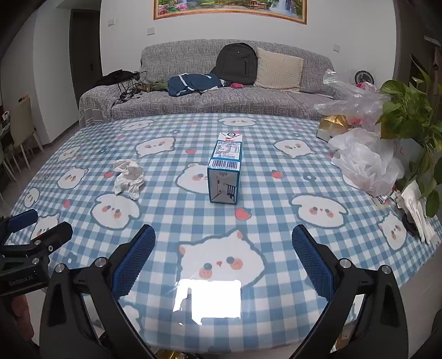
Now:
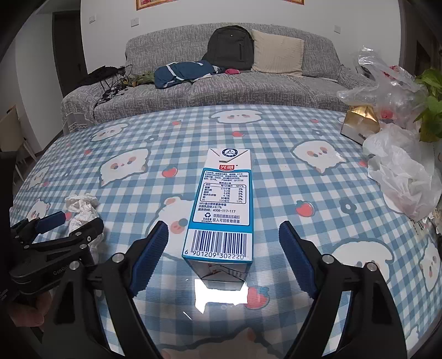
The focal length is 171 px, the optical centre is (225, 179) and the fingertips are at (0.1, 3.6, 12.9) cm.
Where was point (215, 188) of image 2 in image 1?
[223, 147]
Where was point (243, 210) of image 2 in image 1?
[236, 154]
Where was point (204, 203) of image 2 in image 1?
[217, 151]
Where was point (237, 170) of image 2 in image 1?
[234, 141]
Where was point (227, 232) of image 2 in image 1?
[229, 161]
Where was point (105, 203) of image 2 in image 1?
[144, 166]
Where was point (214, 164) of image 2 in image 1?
[223, 138]
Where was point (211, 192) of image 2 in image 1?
[221, 148]
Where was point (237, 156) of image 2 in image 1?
[235, 136]
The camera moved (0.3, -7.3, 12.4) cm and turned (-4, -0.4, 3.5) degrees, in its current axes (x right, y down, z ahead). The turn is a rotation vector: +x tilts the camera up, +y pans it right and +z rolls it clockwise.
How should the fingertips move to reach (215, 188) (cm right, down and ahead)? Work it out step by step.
In image 1: (223, 147)
Lens distortion: small
Corrected for the turn = (223, 147) rotated by (4, 0.4, -3.5) degrees = (222, 135)
Parallax in y = 135 − 188 = -53 px
Pixels from centre = 135 − 179 = -44 px
Depth = (focal length × move down − pixels from centre × move ahead) / parallax = (171 × (-7.3) − (-44) × 12.4) / (-53) = (-1248.3 − (-545.6)) / (-53) = -702.7 / (-53) = 13.3 cm
Right of the camera = (x − centre x) × depth / focal length = (215 − 225) × 13.3 / 171 = -0.8 cm
Down from the camera = (y − centre y) × depth / focal length = (188 − 179) × 13.3 / 171 = 0.7 cm
From the fingertips = (right, down, depth) − fingertips = (-0.8, 0.7, 13.3) − (0.1, 3.6, 12.9) = (-0.9, -2.9, 0.4) cm
Between the fingers? no
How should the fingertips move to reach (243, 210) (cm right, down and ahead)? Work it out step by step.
In image 1: (236, 154)
Lens distortion: small
Corrected for the turn = (236, 154) rotated by (4, 0.4, -3.5) degrees = (235, 141)
Parallax in y = 141 − 210 = -69 px
Pixels from centre = 141 − 179 = -38 px
Depth = (focal length × move down − pixels from centre × move ahead) / parallax = (171 × (-7.3) − (-38) × 12.4) / (-69) = (-1248.3 − (-471.2)) / (-69) = -777.1 / (-69) = 11.3 cm
Right of the camera = (x − centre x) × depth / focal length = (243 − 225) × 11.3 / 171 = 1.2 cm
Down from the camera = (y − centre y) × depth / focal length = (210 − 179) × 11.3 / 171 = 2.0 cm
From the fingertips = (right, down, depth) − fingertips = (1.2, 2.0, 11.3) − (0.1, 3.6, 12.9) = (1.1, -1.6, -1.6) cm
Between the fingers? no
